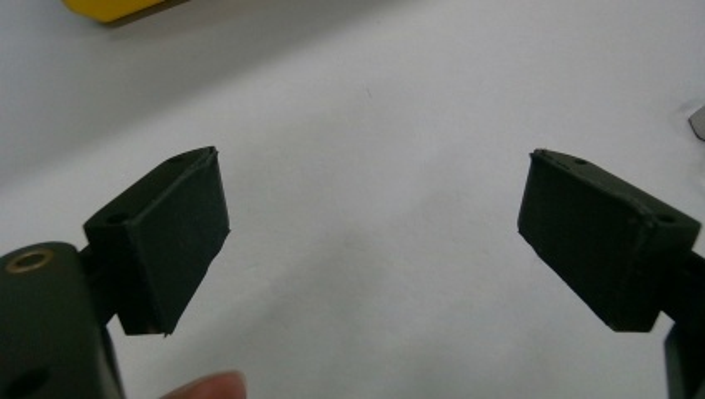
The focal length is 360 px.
Query: Find the distance between the spot at column 621, row 172 and the camera.
Result: 15.7 centimeters
Query: What's the camera depth reading for the spot at column 556, row 193?
Result: 8.6 centimeters
Query: Nearer to camera: the spot at column 396, row 177, or the spot at column 256, row 92?
Result: The spot at column 396, row 177
